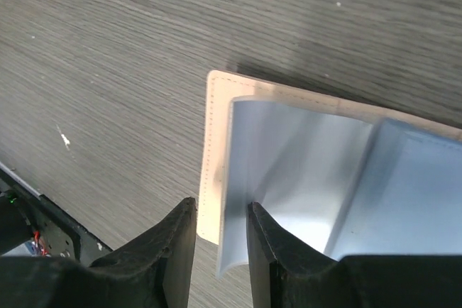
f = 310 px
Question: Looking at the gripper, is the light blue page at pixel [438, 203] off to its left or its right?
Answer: right

